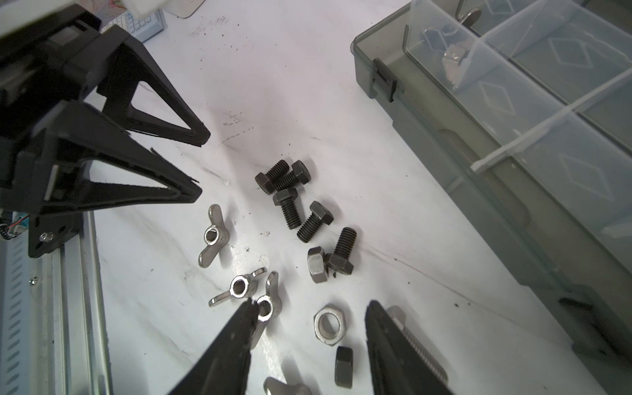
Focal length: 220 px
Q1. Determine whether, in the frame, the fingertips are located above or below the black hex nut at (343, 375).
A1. Above

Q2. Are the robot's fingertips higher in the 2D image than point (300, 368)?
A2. Yes

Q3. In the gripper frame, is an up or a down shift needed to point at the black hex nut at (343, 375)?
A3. Down

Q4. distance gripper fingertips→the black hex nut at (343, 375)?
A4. 9.5 cm

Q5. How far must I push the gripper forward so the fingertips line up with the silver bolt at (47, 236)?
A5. 15.9 cm

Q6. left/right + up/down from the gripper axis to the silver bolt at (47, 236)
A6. Left: 31.9 cm, then down: 8.8 cm

